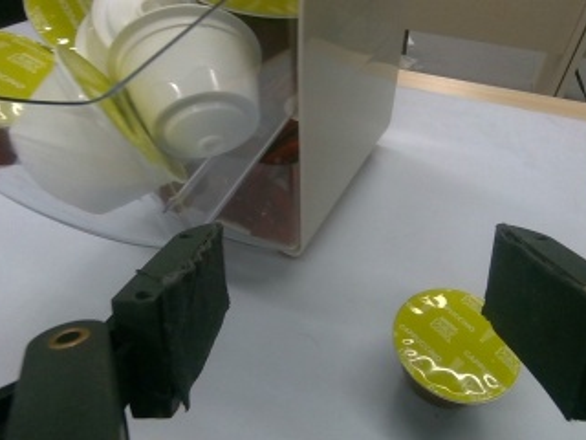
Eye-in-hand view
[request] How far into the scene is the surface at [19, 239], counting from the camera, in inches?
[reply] 10.5 in
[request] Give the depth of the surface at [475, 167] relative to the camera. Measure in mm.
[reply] 311 mm
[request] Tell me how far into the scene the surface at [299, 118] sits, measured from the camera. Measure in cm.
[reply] 16.6 cm
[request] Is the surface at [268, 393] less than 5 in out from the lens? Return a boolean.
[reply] false
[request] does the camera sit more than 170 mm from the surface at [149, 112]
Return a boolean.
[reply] false
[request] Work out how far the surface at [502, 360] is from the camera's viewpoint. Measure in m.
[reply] 0.156 m
